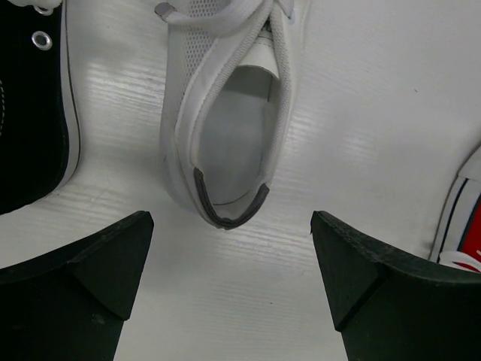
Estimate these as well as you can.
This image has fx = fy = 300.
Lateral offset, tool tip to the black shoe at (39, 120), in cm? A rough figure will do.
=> left 10 centimeters
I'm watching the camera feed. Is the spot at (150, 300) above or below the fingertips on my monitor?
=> below
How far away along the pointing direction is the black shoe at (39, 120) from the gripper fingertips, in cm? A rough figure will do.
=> 4 centimeters
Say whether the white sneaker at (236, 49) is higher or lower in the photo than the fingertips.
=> higher
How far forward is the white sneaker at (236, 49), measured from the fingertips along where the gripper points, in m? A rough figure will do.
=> 0.05 meters
